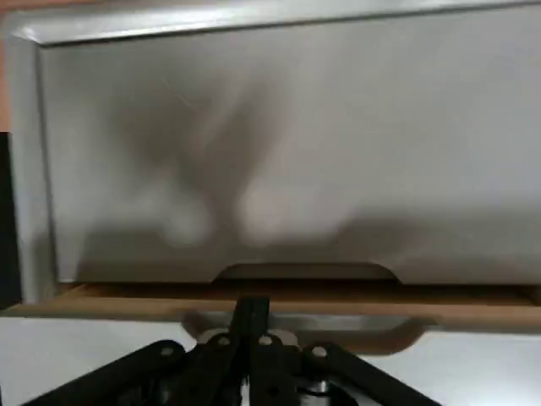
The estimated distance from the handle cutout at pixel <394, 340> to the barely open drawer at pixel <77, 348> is 0.156 meters.
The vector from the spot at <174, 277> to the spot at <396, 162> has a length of 0.143 meters.
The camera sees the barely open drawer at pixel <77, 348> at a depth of 0.164 meters.
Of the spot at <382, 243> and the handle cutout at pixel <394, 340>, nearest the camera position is the handle cutout at pixel <394, 340>.
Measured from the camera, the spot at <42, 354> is 0.167 meters away.
